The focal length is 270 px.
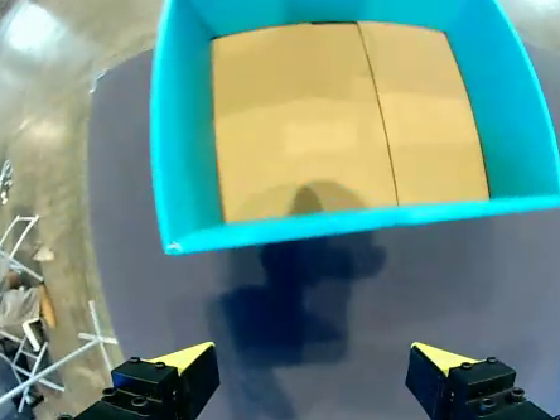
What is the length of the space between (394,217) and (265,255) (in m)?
0.19

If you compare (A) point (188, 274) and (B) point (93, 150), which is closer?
(A) point (188, 274)

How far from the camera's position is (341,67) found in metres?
0.31

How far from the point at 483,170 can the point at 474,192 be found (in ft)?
0.12

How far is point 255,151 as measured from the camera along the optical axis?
1.053ft

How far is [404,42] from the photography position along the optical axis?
0.30 metres

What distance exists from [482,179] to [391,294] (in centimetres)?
20.7

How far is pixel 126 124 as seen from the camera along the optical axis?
1.153 ft

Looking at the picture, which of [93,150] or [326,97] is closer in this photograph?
[326,97]

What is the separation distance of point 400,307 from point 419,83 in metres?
0.30

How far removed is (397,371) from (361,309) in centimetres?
11.7

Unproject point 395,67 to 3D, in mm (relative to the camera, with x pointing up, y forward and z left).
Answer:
(202, 304, -148)

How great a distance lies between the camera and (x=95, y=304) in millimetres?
1193

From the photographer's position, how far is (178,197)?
21.2 centimetres

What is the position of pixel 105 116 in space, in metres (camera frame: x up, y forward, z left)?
(0.165, 0.358, 0.295)

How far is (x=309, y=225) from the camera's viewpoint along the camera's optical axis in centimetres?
17.6

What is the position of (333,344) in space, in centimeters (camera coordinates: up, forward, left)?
(-17.3, 30.8, -6.7)

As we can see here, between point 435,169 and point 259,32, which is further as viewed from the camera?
point 259,32

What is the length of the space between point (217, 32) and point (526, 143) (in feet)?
1.38

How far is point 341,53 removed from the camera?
1.024 feet

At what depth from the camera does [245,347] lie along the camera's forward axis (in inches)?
12.62
